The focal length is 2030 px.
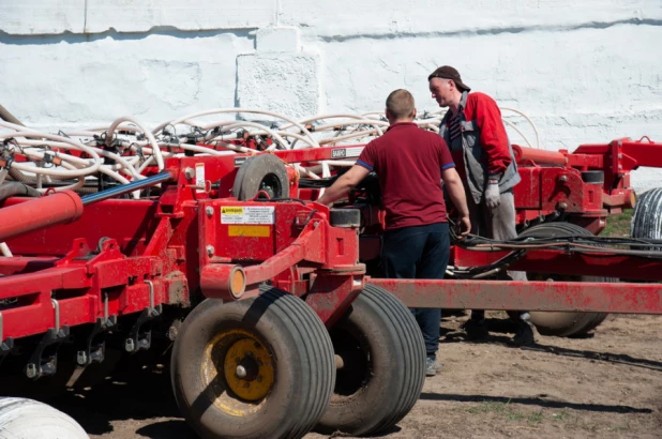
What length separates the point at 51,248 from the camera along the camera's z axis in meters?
10.9

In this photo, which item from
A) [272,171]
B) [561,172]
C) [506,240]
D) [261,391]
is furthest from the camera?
[561,172]

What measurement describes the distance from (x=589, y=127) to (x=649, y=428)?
14468 mm

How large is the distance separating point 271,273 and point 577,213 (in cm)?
704

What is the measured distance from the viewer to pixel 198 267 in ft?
33.2

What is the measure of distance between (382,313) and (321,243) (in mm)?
488

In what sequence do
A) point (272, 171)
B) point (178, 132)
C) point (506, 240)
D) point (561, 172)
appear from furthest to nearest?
point (178, 132) → point (561, 172) → point (506, 240) → point (272, 171)

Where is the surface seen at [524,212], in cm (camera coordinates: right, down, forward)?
(150, -5, 1571)

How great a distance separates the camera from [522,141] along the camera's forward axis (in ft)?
81.2

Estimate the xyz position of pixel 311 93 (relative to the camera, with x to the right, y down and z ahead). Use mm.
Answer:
(-251, -1596, 25719)

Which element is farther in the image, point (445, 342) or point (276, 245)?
point (445, 342)

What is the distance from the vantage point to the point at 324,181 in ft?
44.3

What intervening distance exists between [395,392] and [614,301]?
4.06 feet

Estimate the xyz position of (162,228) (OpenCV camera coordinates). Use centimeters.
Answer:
(-83, 5, 1004)

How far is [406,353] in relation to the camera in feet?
31.5

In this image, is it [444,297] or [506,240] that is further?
[506,240]

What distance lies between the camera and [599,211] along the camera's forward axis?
15.4 metres

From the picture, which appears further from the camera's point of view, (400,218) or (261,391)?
(400,218)

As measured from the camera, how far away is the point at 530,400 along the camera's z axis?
1123 centimetres

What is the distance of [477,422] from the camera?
10297 mm

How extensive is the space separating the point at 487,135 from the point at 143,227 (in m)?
3.78

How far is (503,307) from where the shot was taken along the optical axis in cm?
1031

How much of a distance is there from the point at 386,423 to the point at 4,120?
6.92 metres
